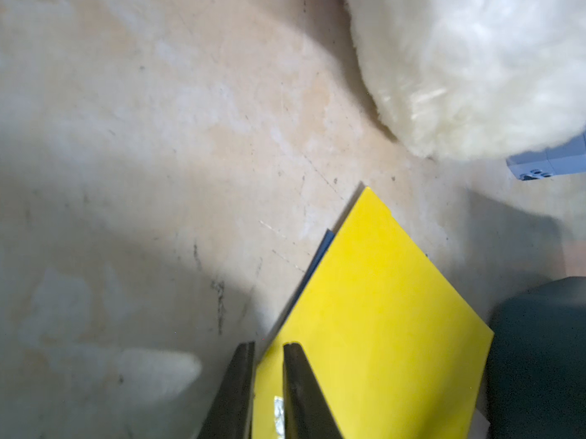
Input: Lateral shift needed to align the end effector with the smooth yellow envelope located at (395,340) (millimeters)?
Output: Estimate: 57 millimeters right.
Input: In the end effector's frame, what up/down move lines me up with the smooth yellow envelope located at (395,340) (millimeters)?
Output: It's 25 millimeters down.
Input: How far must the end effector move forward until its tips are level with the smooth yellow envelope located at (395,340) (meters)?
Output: 0.025 meters or so.
